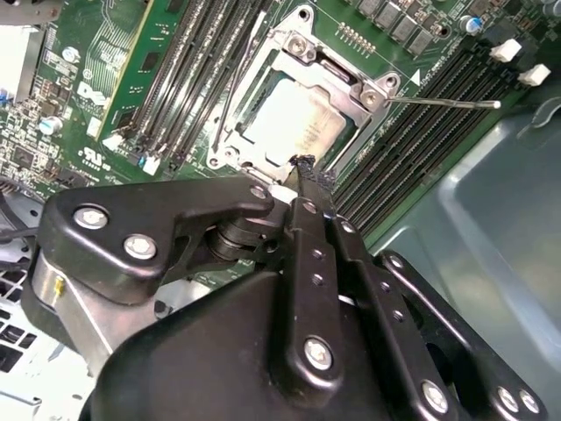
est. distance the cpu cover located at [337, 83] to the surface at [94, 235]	14.6 cm
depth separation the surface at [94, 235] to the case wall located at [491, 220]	9.8 cm
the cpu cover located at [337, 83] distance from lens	17.8 cm
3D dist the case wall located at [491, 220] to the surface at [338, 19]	12.2 cm
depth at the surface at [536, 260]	13.7 cm
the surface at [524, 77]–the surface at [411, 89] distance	5.1 cm
